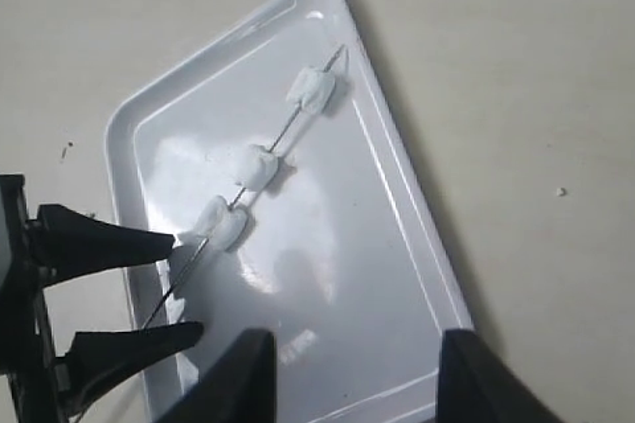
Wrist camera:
The straight-line distance between the gripper tips and the tray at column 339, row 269 is 22.8 cm.
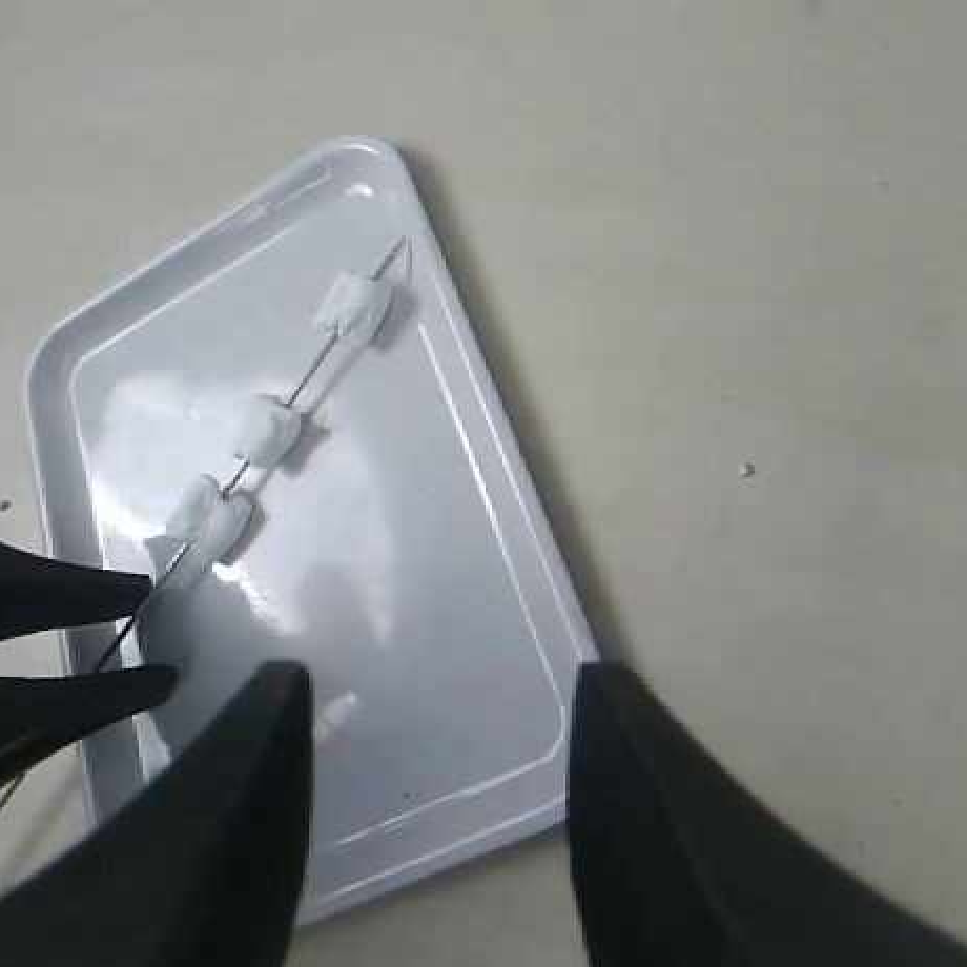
The straight-line distance between the gripper tips and the tray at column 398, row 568 is 23.2 cm.
